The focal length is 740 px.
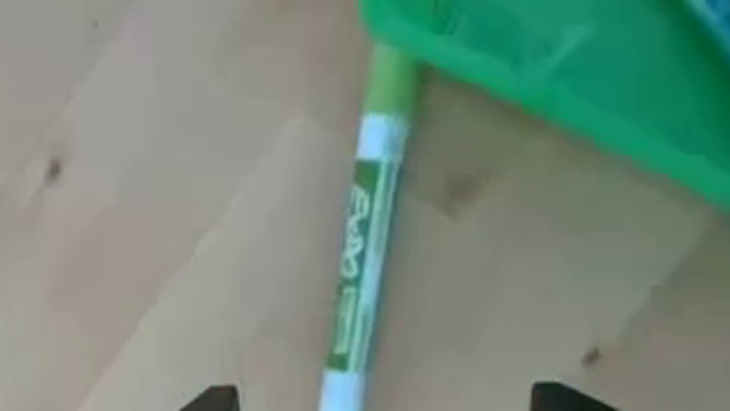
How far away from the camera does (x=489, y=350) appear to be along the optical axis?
0.17 m

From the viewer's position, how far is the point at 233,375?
171 millimetres

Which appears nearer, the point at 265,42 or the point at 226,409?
the point at 226,409

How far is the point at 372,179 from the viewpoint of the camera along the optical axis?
0.17 metres

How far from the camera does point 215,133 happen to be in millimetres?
173

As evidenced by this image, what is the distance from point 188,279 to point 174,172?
0.083 ft

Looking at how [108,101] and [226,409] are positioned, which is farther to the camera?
[108,101]

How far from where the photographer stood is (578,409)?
0.09 meters

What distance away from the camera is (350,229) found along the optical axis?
169 mm

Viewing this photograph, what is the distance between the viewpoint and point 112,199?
0.17 m

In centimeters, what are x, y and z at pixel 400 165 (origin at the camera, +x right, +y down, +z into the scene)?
(0.8, -0.9, 17.3)

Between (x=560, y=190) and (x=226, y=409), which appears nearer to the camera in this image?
(x=226, y=409)

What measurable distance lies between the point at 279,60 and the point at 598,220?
0.08 meters

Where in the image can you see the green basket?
(489,58)

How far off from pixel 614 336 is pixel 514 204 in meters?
0.04

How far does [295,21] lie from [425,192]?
0.162 feet

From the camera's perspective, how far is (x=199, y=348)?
0.562ft

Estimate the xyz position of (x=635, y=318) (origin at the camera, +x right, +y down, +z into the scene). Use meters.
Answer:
(0.062, 0.026, 0.174)
